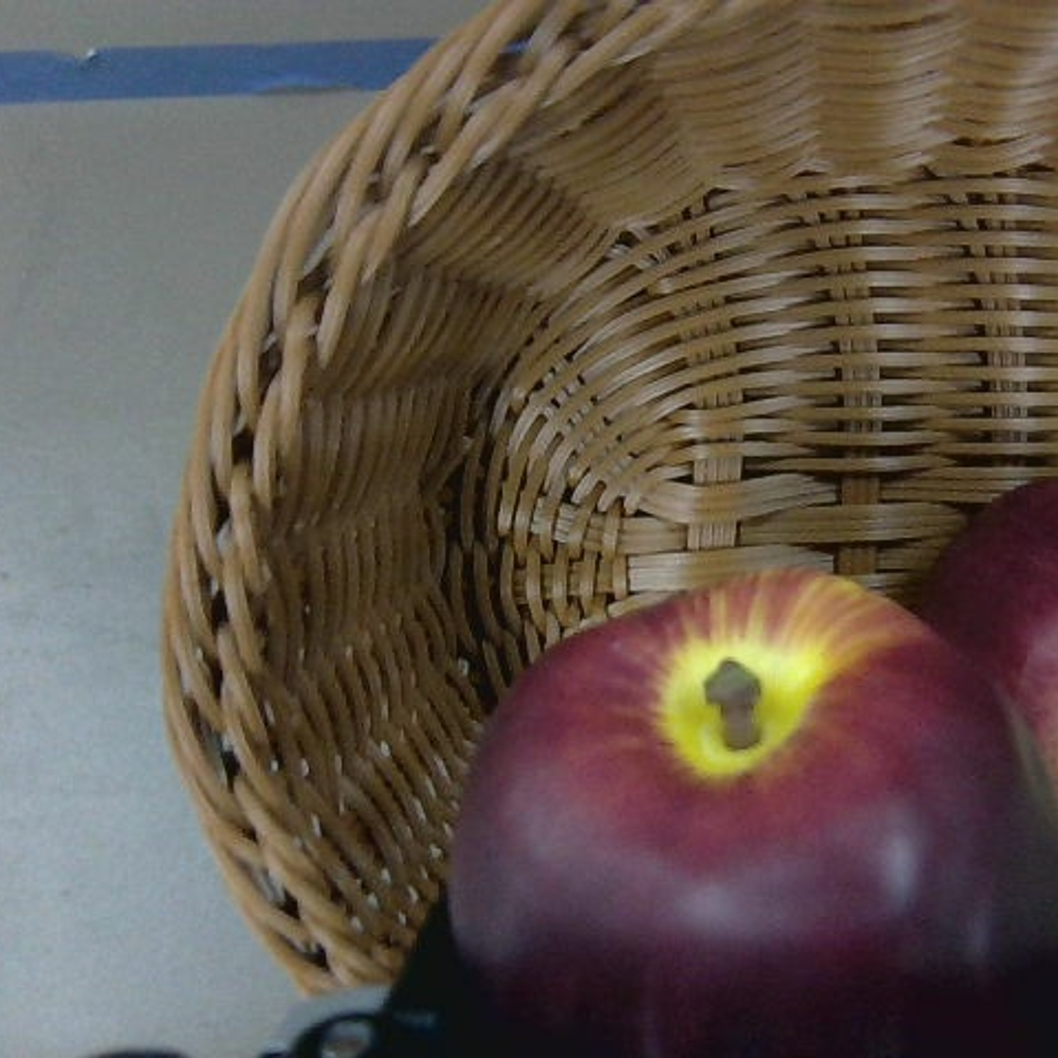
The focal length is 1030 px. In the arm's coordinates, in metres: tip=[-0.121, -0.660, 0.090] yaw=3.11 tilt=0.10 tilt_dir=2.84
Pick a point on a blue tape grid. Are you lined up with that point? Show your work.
Blue tape grid: pixel (5, 78)
Where the gripper would land: (754, 898)
Error right in the image ≈ -0.136 m
Error up in the image ≈ 0.144 m
Image right, in the arm's axes = (cos(yaw), sin(yaw)) = (cos(3.11), sin(3.11)) = (-1.000, 0.032)
Image up, in the arm's axes = (-sin(yaw), cos(yaw)) = (-0.032, -1.000)
Move = error right × image right + error up × image up = -0.136 × (-1.000, 0.032) + 0.144 × (-0.032, -1.000) = (0.131, -0.148) m
Goal = tip + move = (-0.121, -0.660) + (0.131, -0.148) = (0.010, -0.808) m
Distance to move = √(0.131² + (-0.148)²) = 0.198 m
Lined up (within 0.02 m)? 0.198 ≥ 0.02, so no
